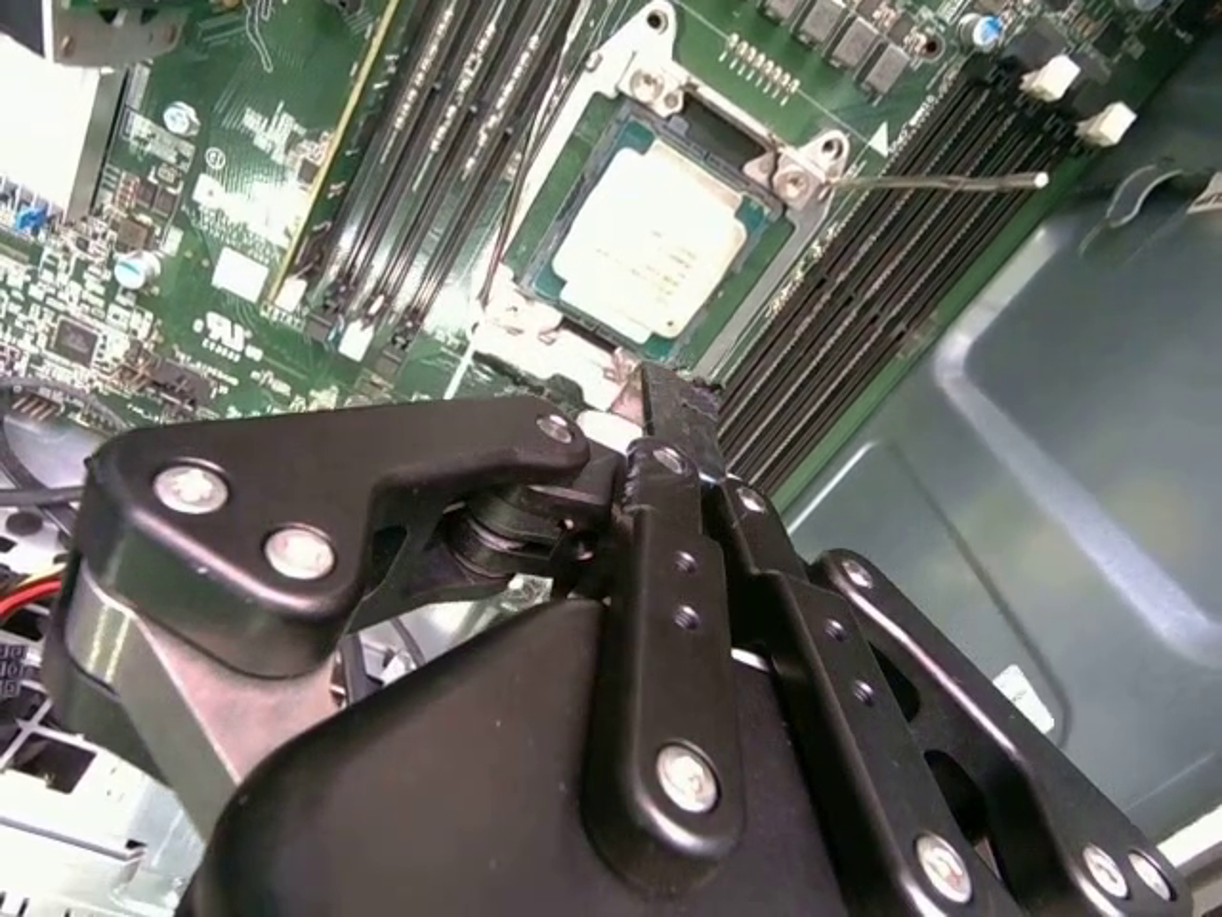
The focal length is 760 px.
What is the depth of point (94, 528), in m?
0.066
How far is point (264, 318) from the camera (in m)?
0.222
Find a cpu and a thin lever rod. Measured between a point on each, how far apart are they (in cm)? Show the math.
Cpu: at (650, 237), depth ≈ 20.4 cm
Thin lever rod: at (946, 182), depth ≈ 19.7 cm
Offset in the image plane ≈ 7.9 cm
Depth offset = 20.4 − 19.7 = 0.7 cm
Total distance = √(offset in the image plane² + depth offset²) = √(7.9² + 0.7²) = 7.9 cm
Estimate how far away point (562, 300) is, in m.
0.215
